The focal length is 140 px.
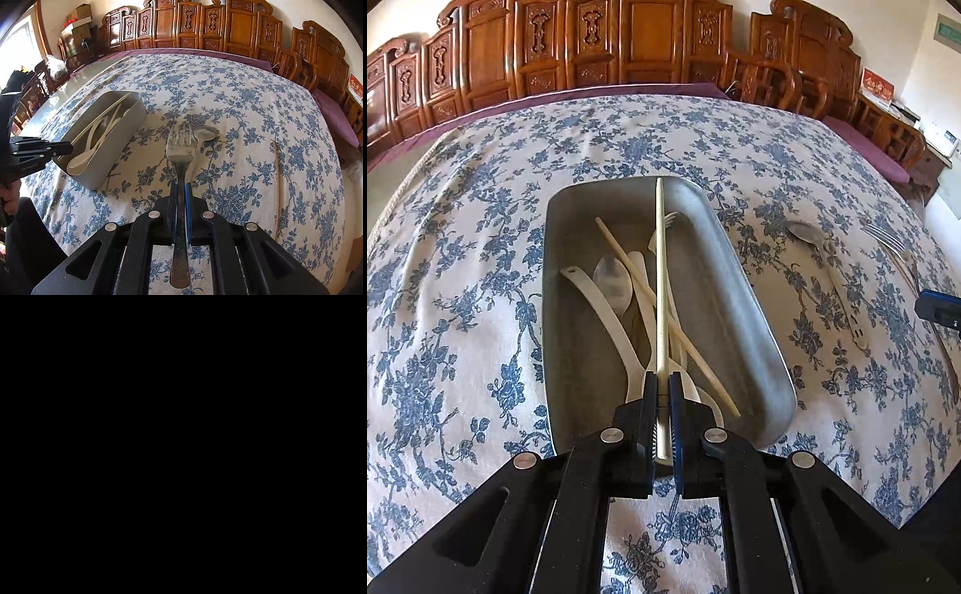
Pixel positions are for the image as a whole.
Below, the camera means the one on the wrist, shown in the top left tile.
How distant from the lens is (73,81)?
0.575 m

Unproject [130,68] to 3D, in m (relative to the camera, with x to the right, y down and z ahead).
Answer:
(-0.216, -0.365, 0.498)

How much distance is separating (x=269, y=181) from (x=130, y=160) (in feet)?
0.787

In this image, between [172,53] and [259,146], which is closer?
[259,146]

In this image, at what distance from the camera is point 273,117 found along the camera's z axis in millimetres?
281

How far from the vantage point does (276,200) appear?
0.579 feet

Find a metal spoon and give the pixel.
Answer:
[205, 133]

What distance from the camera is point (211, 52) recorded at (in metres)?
0.910

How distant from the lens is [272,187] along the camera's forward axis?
0.189 m

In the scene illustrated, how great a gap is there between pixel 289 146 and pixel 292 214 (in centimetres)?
14.6

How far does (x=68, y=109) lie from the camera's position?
1.231ft

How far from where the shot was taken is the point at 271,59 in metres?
0.781

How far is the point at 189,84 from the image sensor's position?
370 millimetres

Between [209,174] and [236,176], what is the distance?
0.144 ft

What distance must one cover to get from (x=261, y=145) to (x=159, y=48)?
1.319 metres

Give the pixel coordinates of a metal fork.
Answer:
(181,154)

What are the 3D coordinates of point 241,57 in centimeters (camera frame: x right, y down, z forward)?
(48.9, -76.6, 84.5)

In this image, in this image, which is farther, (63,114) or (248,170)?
(63,114)
